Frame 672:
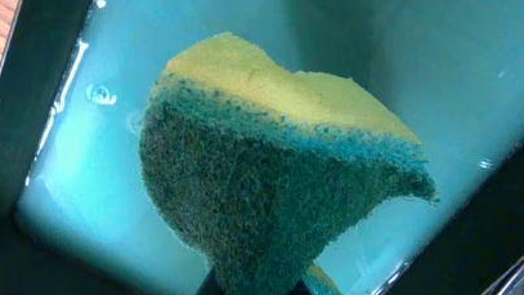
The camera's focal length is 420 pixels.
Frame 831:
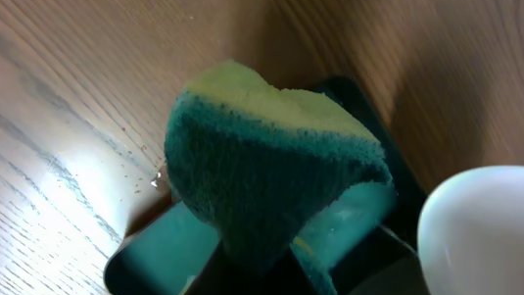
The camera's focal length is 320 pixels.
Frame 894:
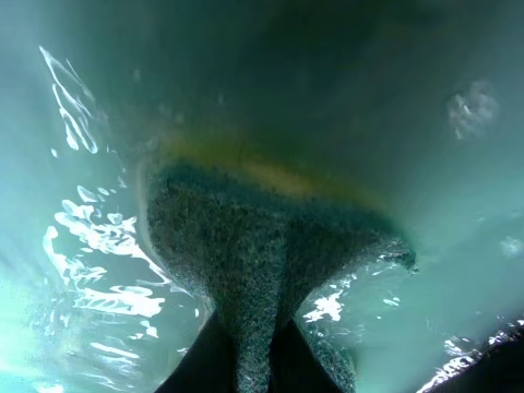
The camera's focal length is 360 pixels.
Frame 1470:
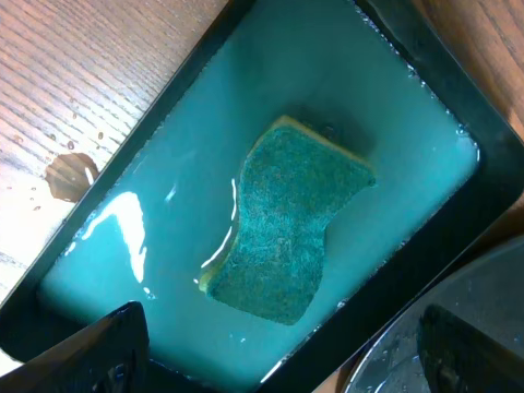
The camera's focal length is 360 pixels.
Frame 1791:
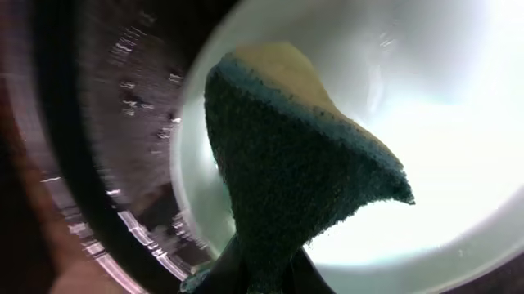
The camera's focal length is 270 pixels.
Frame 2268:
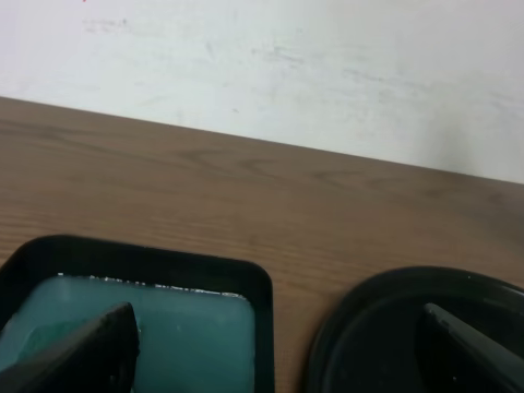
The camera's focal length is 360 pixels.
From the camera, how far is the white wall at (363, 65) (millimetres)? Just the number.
560
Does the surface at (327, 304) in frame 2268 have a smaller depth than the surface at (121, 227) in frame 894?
no
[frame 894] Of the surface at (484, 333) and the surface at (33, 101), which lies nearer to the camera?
surface at (33, 101)
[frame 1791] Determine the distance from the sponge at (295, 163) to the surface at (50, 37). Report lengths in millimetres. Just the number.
115
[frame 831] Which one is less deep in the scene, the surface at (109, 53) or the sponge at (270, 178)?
sponge at (270, 178)
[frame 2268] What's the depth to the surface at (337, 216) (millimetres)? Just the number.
460
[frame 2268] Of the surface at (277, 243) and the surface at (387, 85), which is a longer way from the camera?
surface at (387, 85)
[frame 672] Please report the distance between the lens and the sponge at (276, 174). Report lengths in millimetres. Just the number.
69
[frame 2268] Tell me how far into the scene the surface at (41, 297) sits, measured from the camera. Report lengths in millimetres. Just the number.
272
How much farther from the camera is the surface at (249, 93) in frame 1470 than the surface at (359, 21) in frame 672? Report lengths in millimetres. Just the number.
40
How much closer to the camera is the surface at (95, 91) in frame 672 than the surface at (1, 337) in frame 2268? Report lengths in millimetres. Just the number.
64
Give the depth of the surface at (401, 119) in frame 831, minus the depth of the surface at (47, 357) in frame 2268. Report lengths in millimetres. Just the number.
285
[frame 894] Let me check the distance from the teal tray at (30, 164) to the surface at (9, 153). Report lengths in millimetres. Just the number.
4
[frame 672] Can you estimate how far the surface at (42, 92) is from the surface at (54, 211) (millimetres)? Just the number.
68
